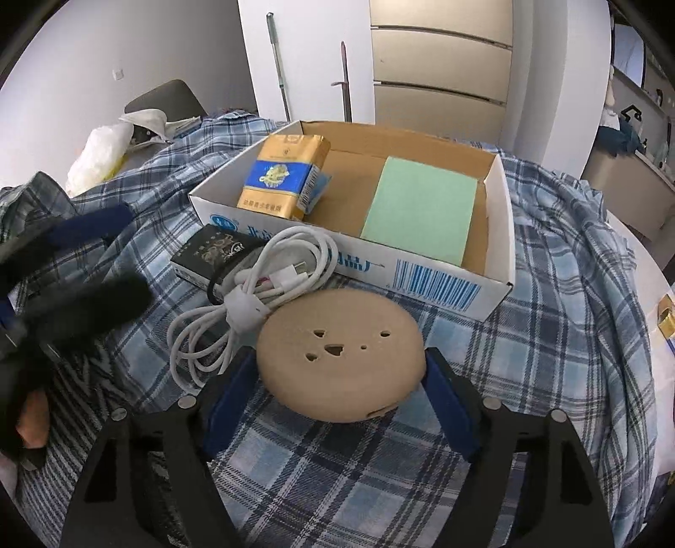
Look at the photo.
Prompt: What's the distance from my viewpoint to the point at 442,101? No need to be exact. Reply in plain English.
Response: Seen from the camera, the point at 442,101 lies at a depth of 0.75 metres.

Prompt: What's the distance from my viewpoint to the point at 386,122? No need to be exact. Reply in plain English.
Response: Seen from the camera, the point at 386,122 lies at a depth of 0.91 metres.

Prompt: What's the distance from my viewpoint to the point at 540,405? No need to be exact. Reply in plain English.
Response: Seen from the camera, the point at 540,405 lies at a depth of 0.11 metres.

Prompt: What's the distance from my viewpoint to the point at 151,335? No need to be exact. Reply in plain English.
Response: Seen from the camera, the point at 151,335 lies at a depth of 0.15 metres.

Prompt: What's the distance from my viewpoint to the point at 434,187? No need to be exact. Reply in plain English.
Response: Seen from the camera, the point at 434,187 lies at a depth of 0.16 metres.

